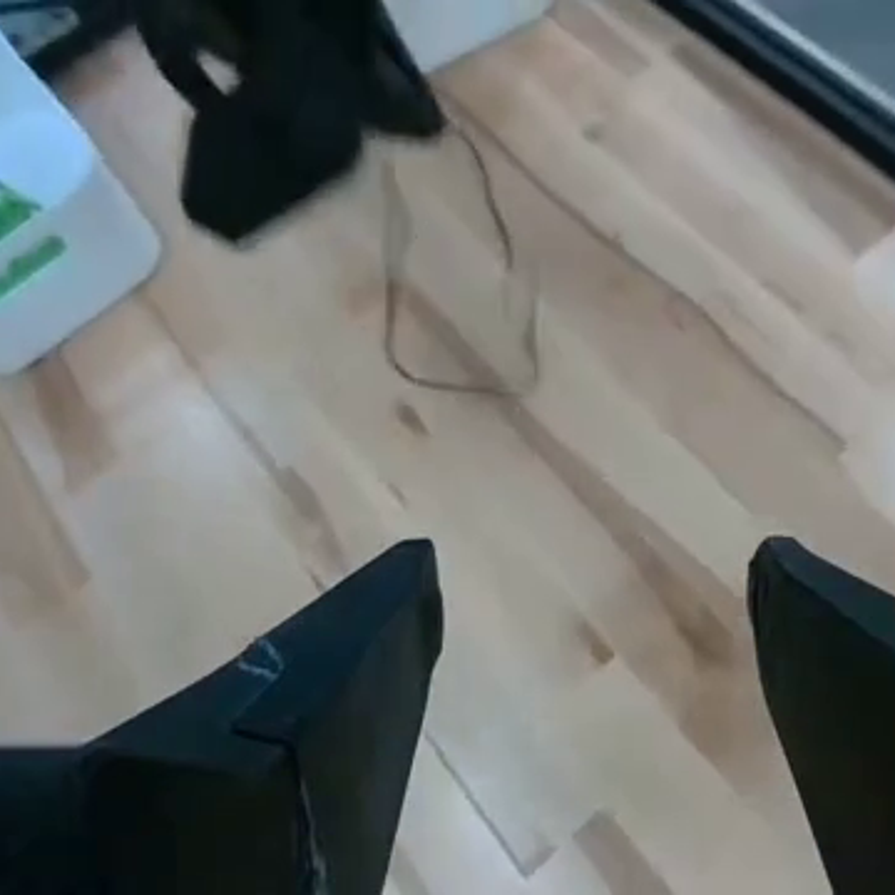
The white basket seen at (13, 244) lies ahead of the gripper tips, along the gripper axis, by 30.2 centimeters.
To line the gripper up with the white basket seen at (13, 244), it should move 26.1 centimeters left and 0.9 centimeters up.
